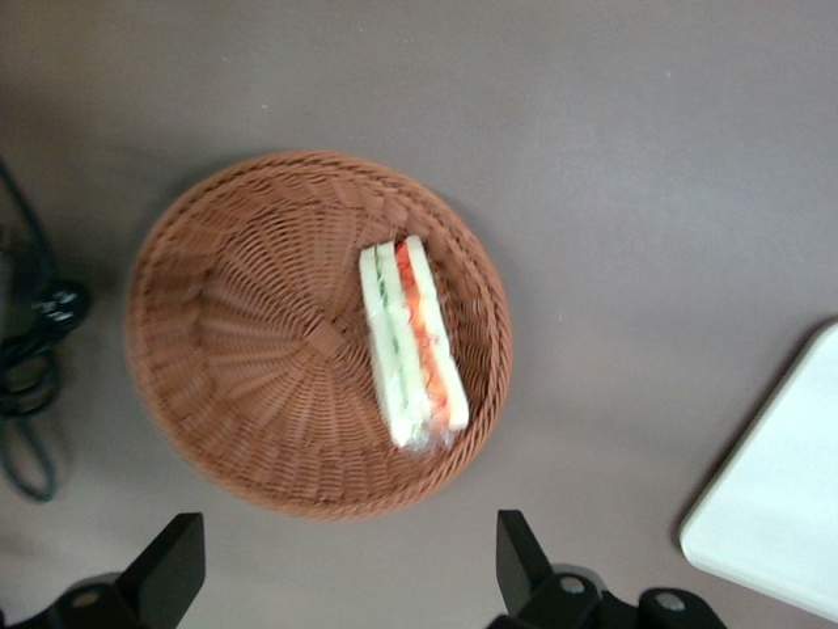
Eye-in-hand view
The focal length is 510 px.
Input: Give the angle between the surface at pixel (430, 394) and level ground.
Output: 40 deg
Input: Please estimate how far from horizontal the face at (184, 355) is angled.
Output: 47 deg
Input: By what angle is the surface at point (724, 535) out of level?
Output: 1 deg
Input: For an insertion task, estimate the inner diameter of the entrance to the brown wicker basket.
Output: 10.7 inches
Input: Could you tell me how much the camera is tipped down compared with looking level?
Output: 74 deg
